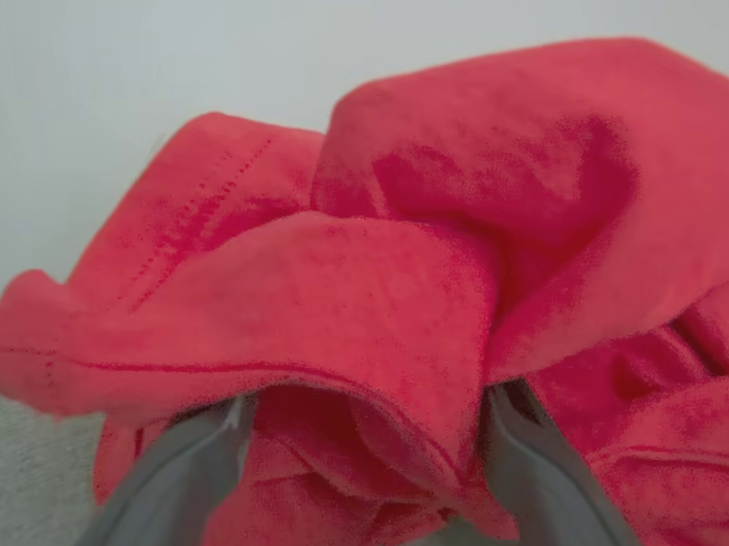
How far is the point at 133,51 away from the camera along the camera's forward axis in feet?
0.98

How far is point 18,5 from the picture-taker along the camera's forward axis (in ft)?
0.87

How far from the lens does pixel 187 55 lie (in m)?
0.31

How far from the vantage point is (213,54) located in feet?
1.04

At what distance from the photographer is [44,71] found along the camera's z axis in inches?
11.25

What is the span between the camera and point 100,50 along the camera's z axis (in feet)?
0.96

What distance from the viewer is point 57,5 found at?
0.27 m
